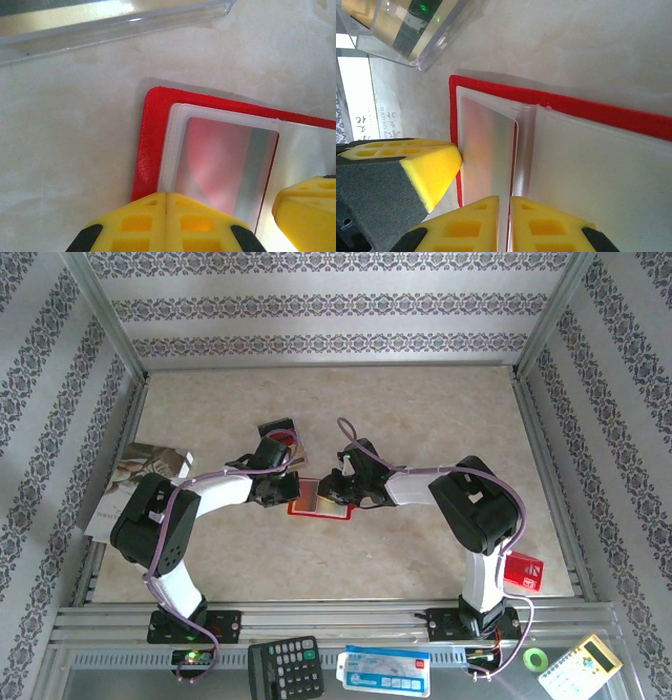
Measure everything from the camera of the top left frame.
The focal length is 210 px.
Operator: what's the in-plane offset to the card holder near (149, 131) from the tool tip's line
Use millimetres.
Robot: left by 7, up by 31
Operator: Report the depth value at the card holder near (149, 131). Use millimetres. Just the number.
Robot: 89
